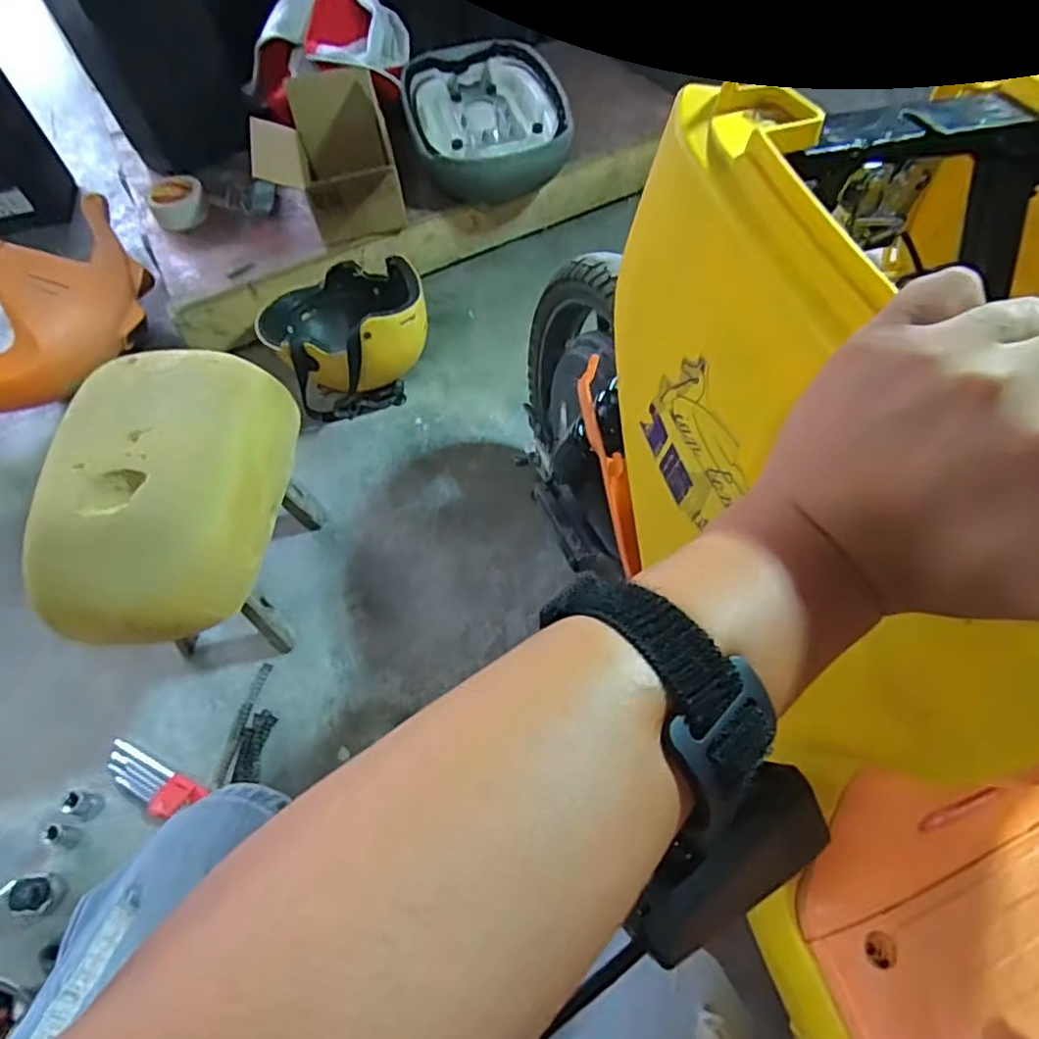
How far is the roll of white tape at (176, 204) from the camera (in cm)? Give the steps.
Opposite edges: (147, 204), (205, 204)
Physical size ≈ 10.3 cm
Apparent size = 205 - 147 = 58 px
Focal length ≈ 650 px
Distance from the camera = focal length × physical size / apparent size = 650 × 10.3 / 58 = 115.4 cm
